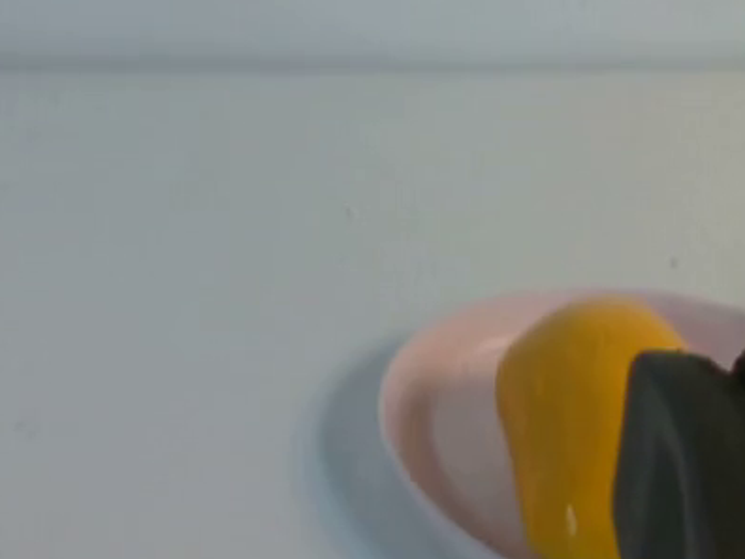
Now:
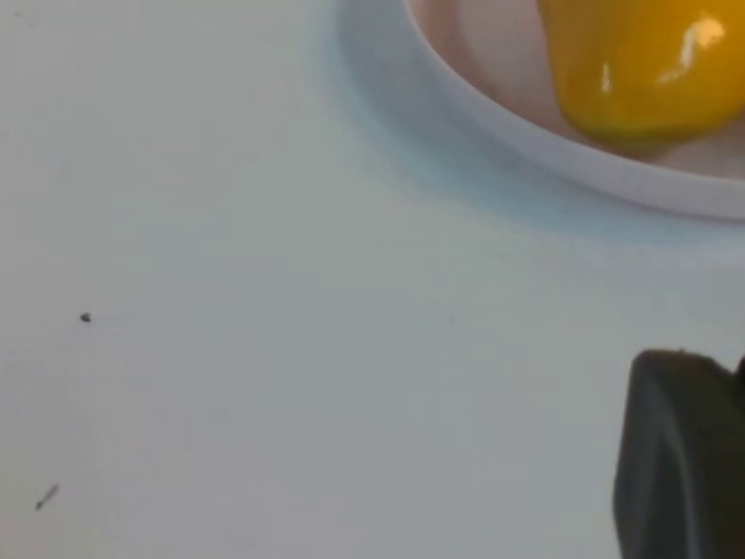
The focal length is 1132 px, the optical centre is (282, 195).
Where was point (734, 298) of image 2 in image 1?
out of view
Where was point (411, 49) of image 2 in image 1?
[389, 467]
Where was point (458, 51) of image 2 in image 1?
[432, 471]
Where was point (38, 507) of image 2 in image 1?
out of view
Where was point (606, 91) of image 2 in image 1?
[573, 533]
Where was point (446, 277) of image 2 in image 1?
out of view
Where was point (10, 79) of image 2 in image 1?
[11, 488]
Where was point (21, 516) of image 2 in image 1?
out of view
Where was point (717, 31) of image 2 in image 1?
hidden
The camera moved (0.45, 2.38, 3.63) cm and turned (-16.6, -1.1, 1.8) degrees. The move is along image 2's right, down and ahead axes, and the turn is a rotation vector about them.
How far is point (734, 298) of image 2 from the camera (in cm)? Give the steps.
In image 1: out of view, so can't triangulate
Depth by eye ≈ 28.1 cm
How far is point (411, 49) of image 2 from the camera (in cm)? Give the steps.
In image 1: (389, 467)
Lens distortion: small
With the camera's turn undone = (389, 467) rotated by (16.6, 1.1, -1.8) degrees = (411, 130)
Parallax in y = 130 - 49 = 81 px
Pixels from centre = 130 - 195 = -65 px
Depth = (focal length × move down - pixels from centre × move ahead) / parallax = (1132 × 2.38 - (-65) × 3.63) / 81 = (2694.16 - (-235.95)) / 81 = 2930.11 / 81 = 36.2 cm
